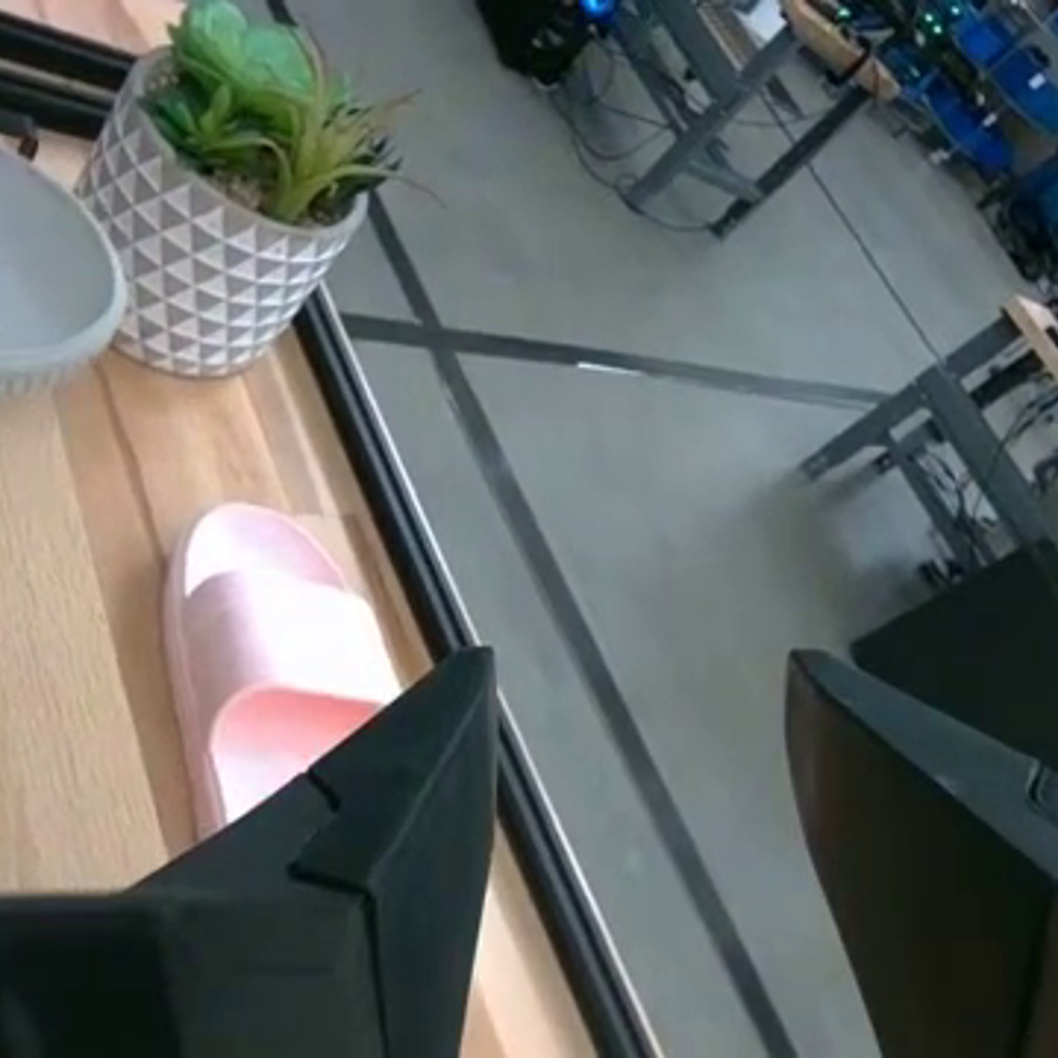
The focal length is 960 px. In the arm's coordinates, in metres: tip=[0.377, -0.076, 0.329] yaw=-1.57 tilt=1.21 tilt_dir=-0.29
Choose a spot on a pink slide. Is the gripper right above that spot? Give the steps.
Pink slide: pixel (280, 671)
Going straight down, the gripper lands at: (112, 1046)
Gap right in the picture ≈ 0.044 m
Gap up in the picture ≈ 0.169 m
Picture right, in the arm's axes = (cos(yaw), sin(yaw)) = (cos(-1.57), sin(-1.57)) = (0.001, -1.000)
Picture up, in the arm's axes = (-sin(yaw), cos(yaw)) = (1.000, 0.001)
Move = gap right × picture right + gap up × picture up = 0.044 × (0.001, -1.000) + 0.169 × (1.000, 0.001) = (0.169, -0.044) m
New position = tip + move = (0.377, -0.076) + (0.169, -0.044) = (0.546, -0.120) m
Distance to move = √(0.169² + (-0.044)²) = 0.175 m
Lined up (within 0.02 m)? 0.175 ≥ 0.02, so no
